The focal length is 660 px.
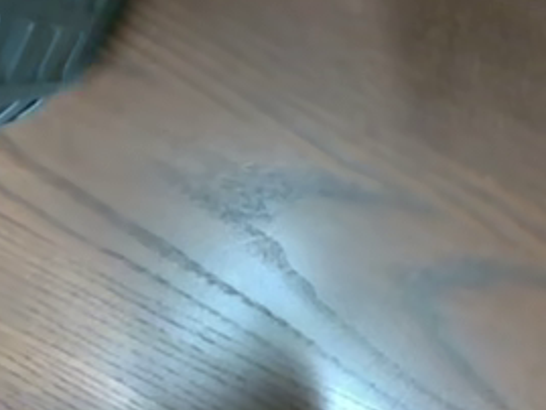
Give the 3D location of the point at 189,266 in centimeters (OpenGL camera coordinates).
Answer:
(-4.0, -3.0, -32.1)

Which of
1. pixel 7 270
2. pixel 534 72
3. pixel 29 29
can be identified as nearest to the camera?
pixel 29 29

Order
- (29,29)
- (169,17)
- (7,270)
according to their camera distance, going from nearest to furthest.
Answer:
(29,29)
(169,17)
(7,270)

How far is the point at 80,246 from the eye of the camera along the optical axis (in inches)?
12.93

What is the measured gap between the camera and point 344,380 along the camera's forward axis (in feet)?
1.039

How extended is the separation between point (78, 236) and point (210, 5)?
0.128 m

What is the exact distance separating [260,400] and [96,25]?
0.192 metres

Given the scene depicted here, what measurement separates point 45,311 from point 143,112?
11.4 cm

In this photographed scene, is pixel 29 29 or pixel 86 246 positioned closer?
pixel 29 29

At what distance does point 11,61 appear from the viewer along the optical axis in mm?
234

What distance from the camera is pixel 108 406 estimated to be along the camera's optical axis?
0.339m

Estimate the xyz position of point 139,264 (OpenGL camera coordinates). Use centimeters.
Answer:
(-6.6, -3.0, -32.5)

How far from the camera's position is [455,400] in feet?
1.015

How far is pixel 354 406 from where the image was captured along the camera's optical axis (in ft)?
1.042

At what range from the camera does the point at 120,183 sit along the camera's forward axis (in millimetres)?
321

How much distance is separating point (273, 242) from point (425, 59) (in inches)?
4.24

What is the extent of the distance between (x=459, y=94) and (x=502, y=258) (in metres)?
0.077

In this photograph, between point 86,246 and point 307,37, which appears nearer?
point 307,37

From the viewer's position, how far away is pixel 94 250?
328mm

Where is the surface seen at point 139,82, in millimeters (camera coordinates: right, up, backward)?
(-62, 57, -313)

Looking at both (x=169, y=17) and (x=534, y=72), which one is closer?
(x=534, y=72)

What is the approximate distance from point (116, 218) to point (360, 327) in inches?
5.09

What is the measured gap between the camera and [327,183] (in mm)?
305
